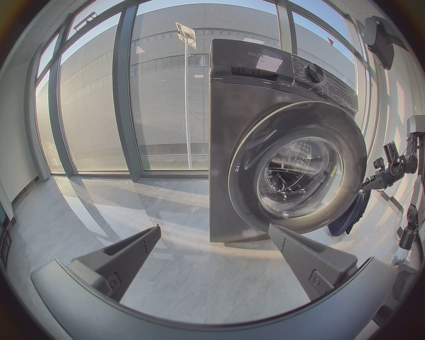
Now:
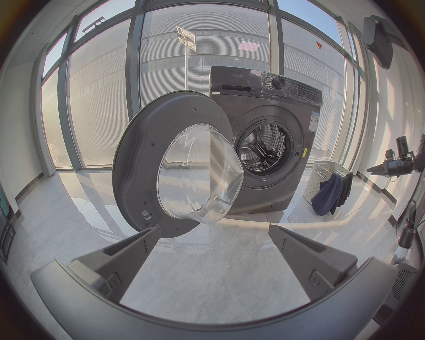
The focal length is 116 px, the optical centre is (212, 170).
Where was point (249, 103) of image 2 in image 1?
[275, 100]
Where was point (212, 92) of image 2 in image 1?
[213, 78]
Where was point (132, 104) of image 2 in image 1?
[120, 105]
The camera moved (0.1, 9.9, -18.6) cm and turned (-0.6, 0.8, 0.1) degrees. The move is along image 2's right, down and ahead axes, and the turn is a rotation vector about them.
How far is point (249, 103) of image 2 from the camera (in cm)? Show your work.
In image 1: (275, 100)
Lens distortion: too large to triangulate
Depth: about 43.2 cm
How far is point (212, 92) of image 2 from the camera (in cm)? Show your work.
In image 1: (213, 78)
Lens distortion: too large to triangulate
Depth: about 41.5 cm
